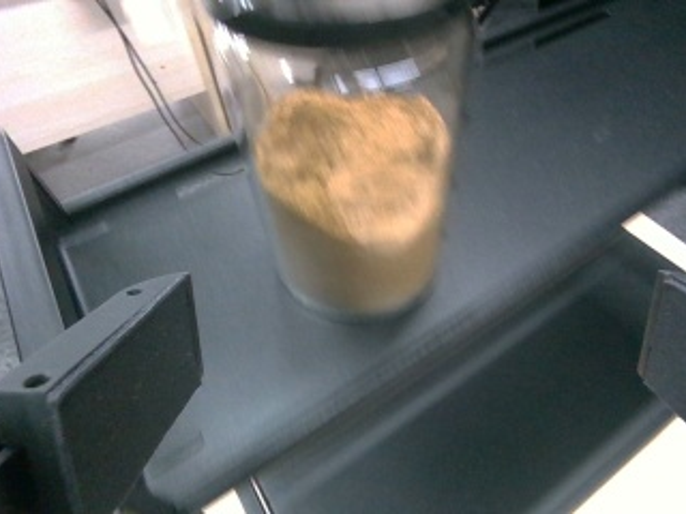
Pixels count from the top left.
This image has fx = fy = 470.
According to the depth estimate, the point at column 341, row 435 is 41.1 centimetres from the camera.
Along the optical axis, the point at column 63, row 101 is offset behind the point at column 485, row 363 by 114.2 centimetres.
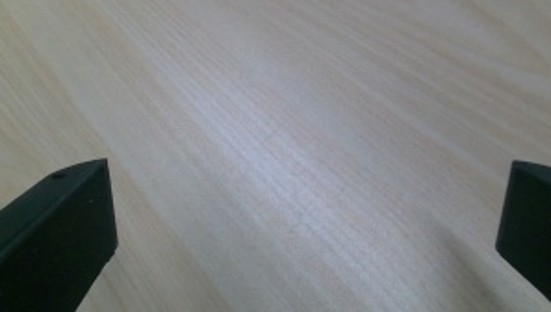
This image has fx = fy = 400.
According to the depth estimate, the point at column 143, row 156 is 16.0 centimetres from the camera.
